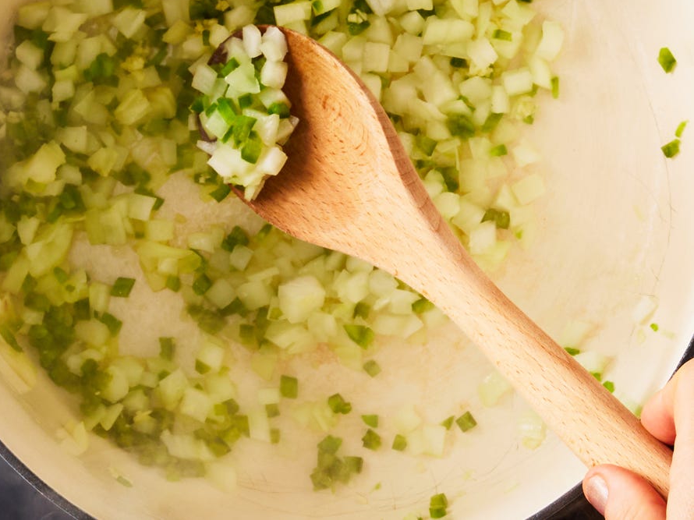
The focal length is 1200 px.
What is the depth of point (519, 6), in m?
0.457
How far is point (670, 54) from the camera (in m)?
0.430
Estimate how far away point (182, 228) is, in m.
0.472
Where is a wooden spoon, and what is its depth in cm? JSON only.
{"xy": [426, 256], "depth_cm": 40.0}
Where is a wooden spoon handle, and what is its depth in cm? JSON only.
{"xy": [532, 359], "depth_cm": 37.0}
